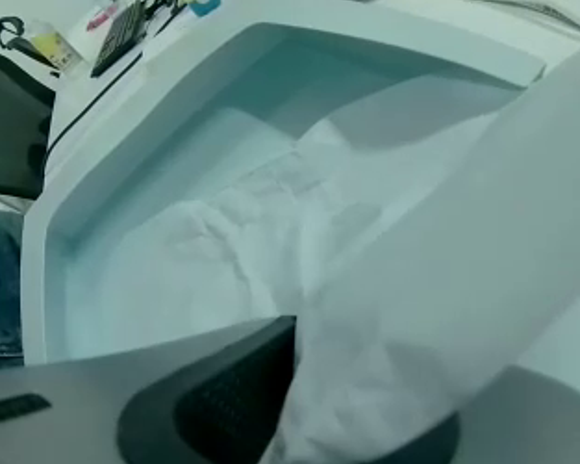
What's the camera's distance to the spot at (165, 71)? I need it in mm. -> 187 mm
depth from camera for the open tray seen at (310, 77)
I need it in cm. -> 20.3 cm
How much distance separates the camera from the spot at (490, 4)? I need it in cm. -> 16.2 cm
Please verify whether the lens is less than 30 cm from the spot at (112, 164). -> Yes
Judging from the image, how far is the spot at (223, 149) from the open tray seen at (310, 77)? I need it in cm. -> 9.2 cm
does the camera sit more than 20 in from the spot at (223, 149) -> No
